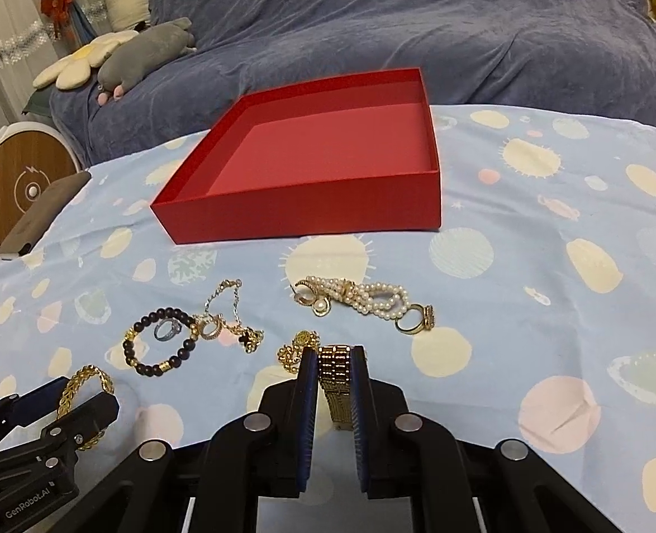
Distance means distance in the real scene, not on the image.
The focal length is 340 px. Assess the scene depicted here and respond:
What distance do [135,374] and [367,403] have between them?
0.207 meters

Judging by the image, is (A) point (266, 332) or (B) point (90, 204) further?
(B) point (90, 204)

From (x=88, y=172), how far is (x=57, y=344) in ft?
1.309

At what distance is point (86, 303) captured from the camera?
280 mm

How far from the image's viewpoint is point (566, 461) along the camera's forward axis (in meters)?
0.121

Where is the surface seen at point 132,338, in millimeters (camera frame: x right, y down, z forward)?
(-155, 57, 238)

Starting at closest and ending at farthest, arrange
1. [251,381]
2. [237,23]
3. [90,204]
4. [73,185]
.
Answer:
[251,381], [90,204], [73,185], [237,23]

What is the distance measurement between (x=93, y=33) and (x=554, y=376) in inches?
83.23

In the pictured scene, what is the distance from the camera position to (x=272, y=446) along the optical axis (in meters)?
0.070

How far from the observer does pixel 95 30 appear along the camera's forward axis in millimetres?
1188

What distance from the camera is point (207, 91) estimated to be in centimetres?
84.2

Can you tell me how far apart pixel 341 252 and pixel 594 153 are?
295 millimetres

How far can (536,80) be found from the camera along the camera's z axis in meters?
0.619

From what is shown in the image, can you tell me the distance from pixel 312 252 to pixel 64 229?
0.415m

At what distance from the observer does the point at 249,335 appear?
21.6cm

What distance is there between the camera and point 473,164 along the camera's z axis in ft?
0.951

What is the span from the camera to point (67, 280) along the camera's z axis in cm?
31.7

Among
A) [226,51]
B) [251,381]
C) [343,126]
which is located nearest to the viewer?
[251,381]

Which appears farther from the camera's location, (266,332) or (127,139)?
(127,139)

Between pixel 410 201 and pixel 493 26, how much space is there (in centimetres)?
82.7

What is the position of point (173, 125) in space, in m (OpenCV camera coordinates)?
(-0.475, -0.433, 0.918)

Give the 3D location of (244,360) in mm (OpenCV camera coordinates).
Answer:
(-53, 59, 209)

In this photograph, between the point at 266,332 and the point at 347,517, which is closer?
the point at 347,517
